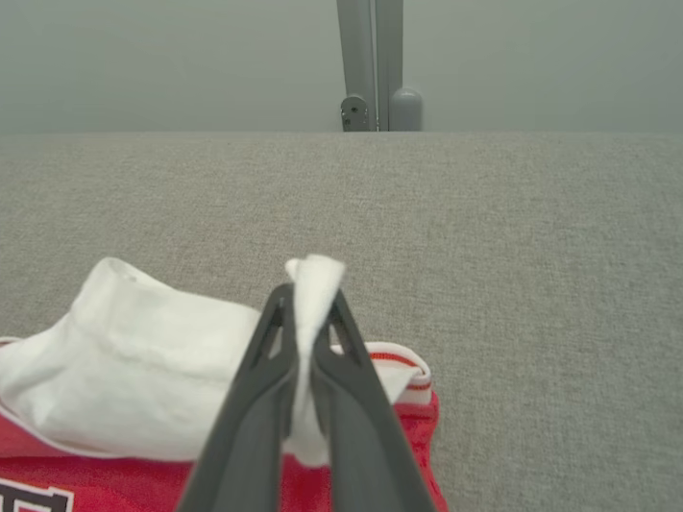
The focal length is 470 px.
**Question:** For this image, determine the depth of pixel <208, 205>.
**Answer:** 30.0 centimetres

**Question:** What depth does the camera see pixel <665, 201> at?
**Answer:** 27.7 centimetres

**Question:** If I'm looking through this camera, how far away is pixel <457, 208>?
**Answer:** 28.2 centimetres

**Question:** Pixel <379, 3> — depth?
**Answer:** 54.0 centimetres

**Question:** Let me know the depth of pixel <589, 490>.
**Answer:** 17.7 centimetres

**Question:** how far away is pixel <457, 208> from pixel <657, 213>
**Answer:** 10.3 centimetres

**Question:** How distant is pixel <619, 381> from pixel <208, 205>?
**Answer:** 23.6 centimetres

